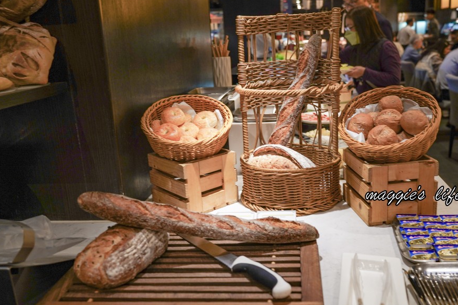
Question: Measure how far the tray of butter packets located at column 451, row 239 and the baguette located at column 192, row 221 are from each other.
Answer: about 2.0 feet

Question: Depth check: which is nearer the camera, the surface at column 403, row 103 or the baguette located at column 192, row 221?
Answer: the baguette located at column 192, row 221

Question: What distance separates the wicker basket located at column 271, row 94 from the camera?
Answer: about 5.0 feet

